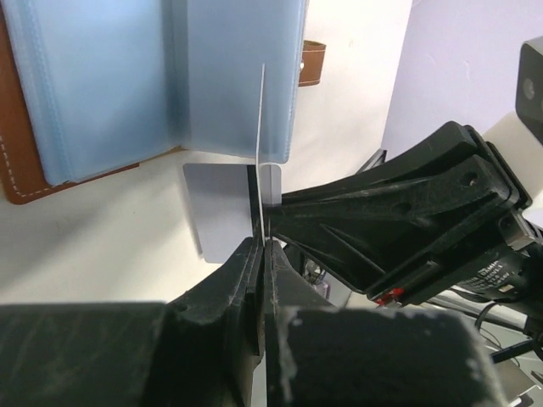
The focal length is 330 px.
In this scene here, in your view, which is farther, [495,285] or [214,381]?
[495,285]

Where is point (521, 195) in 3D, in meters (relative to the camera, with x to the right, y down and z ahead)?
(0.118, -0.005, 0.158)

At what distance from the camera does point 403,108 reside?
0.666 meters

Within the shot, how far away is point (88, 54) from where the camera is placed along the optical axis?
4.88 inches

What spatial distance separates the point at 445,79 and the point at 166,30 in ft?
1.992

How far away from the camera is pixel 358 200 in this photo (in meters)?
0.183

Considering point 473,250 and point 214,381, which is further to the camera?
point 473,250

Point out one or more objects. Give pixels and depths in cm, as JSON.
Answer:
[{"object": "pale grey card", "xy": [216, 212], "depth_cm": 19.9}]

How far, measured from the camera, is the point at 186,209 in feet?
0.681

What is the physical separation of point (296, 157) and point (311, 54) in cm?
14.9

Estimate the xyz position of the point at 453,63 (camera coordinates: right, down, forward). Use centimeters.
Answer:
(32.1, -25.9, 59.2)

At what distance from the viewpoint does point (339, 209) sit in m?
0.183

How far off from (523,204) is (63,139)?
0.201 m

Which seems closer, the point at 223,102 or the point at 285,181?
the point at 223,102

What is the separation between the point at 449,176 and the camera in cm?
16.5

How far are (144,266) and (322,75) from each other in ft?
0.792

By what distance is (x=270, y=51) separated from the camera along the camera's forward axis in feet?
0.469

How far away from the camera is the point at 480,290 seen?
0.198 metres
